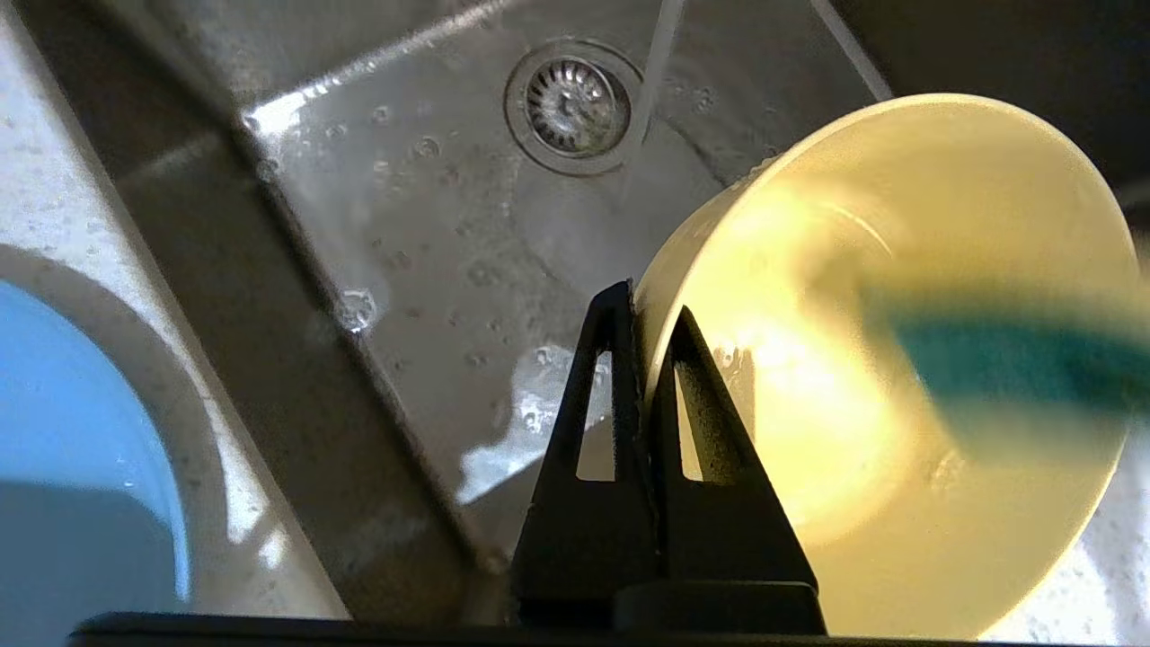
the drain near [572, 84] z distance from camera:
458 millimeters.
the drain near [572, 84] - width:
97 millimeters.
